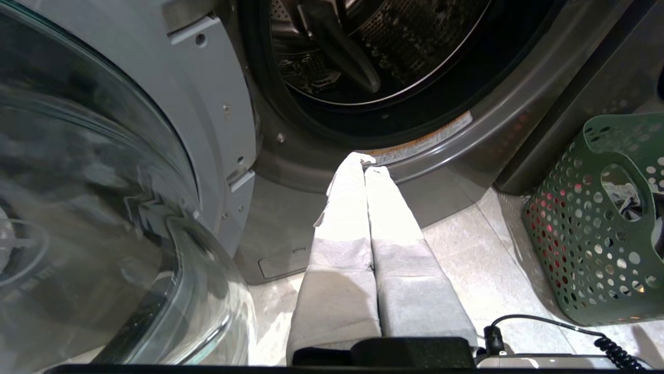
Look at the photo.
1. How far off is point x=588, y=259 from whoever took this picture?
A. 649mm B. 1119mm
A. 649mm
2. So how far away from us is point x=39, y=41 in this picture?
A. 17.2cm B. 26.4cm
A. 17.2cm
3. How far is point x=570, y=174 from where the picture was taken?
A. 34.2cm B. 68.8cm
B. 68.8cm
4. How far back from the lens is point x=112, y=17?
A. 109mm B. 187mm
B. 187mm
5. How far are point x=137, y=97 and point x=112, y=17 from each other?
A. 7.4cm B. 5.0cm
B. 5.0cm
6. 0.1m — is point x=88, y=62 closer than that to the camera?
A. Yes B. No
B. No
